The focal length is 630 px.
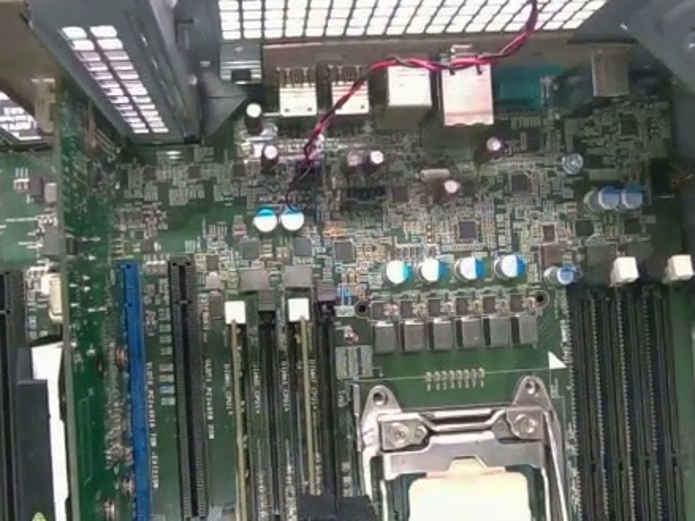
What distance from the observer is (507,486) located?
0.731 ft

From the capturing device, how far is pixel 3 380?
0.204 metres

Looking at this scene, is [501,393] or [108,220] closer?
[108,220]

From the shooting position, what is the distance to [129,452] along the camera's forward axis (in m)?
0.195

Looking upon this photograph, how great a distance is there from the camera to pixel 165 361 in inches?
8.55

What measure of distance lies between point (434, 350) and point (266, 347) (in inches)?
2.35

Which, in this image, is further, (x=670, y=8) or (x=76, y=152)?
(x=670, y=8)

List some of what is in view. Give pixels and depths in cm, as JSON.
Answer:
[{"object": "processor socket", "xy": [470, 502], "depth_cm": 22.1}]

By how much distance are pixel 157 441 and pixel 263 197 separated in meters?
0.095

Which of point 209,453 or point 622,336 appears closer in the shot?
point 209,453

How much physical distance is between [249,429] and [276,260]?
0.199 feet

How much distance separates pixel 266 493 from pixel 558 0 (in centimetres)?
18.0

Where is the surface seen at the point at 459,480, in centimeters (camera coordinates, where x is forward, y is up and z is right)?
(22.1, -7.7, 3.9)

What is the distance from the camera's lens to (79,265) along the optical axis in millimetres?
156

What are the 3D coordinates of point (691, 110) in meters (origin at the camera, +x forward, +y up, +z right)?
(0.238, 0.054, 0.124)

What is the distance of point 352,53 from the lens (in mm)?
203

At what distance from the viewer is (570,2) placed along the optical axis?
0.185 m

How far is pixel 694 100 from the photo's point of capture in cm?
23.6
